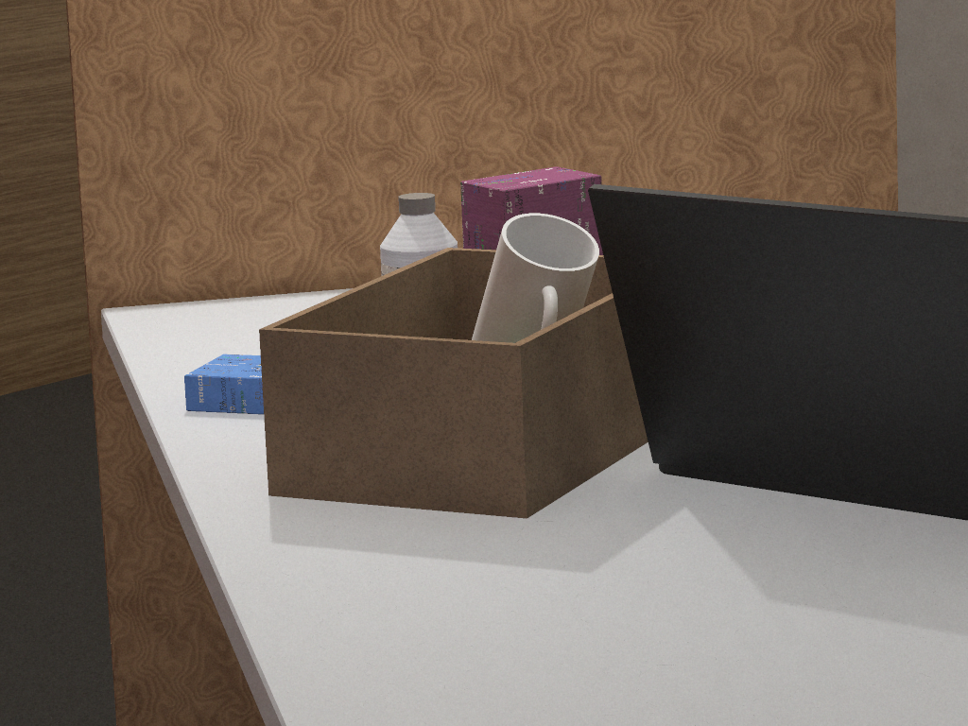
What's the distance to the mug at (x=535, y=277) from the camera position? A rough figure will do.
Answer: 2.3 meters
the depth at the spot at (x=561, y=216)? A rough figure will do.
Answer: 2.5 meters
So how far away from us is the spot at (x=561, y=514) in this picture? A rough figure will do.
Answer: 2.2 meters
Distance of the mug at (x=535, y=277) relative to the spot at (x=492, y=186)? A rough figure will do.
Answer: 0.2 meters
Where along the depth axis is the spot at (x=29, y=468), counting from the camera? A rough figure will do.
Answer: 6.0 meters
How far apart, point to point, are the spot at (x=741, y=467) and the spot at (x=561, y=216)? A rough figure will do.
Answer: 0.4 meters
